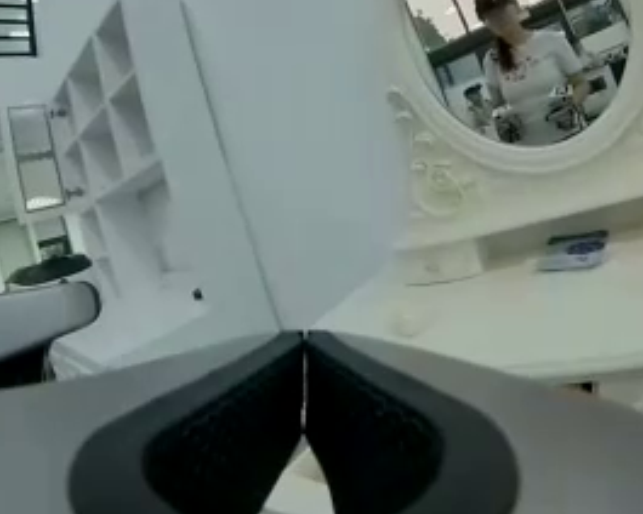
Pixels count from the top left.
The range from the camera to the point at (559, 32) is 55.8 centimetres.
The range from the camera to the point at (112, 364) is 92.0 centimetres.
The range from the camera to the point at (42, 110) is 151.9 centimetres.
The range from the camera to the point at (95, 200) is 148.3 centimetres.
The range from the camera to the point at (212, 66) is 113.3 centimetres.
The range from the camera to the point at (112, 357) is 93.7 centimetres.
